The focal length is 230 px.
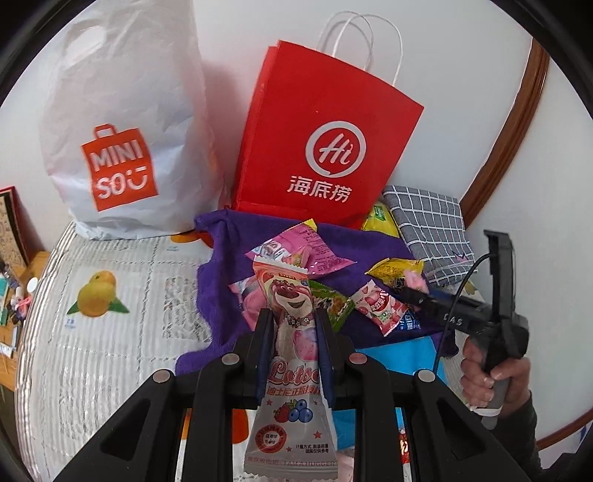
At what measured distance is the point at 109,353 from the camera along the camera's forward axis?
0.16m

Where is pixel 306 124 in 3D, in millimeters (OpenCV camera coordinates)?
(17, -160, 240)

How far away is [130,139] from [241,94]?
0.19m

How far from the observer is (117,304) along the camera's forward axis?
193 millimetres

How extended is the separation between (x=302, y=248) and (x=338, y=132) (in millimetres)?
156

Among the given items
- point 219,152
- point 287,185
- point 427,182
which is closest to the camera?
point 287,185

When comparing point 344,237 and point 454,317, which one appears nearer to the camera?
point 454,317

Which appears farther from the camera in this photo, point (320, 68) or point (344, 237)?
point (344, 237)

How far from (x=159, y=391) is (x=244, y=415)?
0.15 metres

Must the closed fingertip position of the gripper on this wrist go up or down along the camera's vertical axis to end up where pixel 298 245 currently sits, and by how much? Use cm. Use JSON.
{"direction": "up", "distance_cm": 4.8}

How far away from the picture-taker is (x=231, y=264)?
0.27 meters

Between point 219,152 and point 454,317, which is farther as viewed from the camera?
point 219,152

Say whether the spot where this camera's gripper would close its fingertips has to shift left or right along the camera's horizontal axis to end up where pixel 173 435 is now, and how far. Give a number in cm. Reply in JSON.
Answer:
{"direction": "left", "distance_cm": 3.6}

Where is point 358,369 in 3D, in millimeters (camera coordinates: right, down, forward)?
(22, 38, 68)

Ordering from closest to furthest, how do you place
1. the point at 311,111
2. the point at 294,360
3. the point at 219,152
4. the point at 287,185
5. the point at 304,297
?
the point at 294,360 → the point at 304,297 → the point at 311,111 → the point at 287,185 → the point at 219,152

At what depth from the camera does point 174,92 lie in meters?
0.15

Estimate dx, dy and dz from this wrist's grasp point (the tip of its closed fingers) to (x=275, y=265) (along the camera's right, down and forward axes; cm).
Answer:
(-1.0, -3.0, 1.0)

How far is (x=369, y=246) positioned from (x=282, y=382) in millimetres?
339

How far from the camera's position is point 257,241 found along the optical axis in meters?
0.32

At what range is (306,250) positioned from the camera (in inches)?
9.59

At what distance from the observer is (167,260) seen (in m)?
0.26

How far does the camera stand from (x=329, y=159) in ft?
0.93

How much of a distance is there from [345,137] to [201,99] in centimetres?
18.4

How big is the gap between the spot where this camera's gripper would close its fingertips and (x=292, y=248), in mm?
133

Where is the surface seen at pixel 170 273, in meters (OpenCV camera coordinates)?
(-0.147, 0.020, 0.246)

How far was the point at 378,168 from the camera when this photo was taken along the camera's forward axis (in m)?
0.31

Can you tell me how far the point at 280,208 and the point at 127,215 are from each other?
21.4 centimetres
